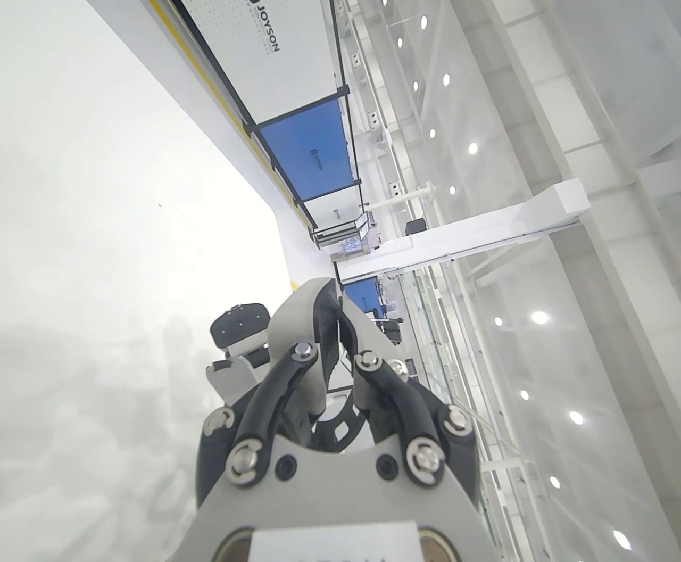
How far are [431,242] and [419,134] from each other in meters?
3.130

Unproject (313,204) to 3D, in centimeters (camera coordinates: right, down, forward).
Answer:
(-30.7, -132.6, 345.5)

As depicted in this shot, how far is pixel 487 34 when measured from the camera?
2992 millimetres

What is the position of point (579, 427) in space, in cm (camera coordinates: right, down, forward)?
(308.9, 164.5, 293.3)

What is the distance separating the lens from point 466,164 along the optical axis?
3945mm

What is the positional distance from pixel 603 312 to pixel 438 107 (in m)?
4.085

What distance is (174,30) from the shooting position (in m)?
1.421

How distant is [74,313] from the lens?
0.620 ft

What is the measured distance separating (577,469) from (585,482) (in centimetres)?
16.8

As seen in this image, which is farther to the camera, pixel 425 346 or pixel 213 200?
pixel 425 346

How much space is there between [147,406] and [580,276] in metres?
3.804

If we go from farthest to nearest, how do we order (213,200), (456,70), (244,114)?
(456,70)
(244,114)
(213,200)

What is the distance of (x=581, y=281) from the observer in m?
2.627

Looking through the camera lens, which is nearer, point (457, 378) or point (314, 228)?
point (314, 228)

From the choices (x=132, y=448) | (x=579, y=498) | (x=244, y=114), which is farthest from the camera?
(x=579, y=498)

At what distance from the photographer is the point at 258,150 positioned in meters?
2.331

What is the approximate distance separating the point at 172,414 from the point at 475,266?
5.014m

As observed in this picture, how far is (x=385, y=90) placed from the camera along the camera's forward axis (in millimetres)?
5026

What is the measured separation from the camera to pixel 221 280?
39.6 cm

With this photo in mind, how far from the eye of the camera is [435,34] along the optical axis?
3.741 m

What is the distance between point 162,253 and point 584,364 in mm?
4071

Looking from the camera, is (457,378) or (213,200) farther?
(457,378)

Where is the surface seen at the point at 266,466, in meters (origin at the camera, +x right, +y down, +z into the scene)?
(-0.019, 0.046, 0.065)
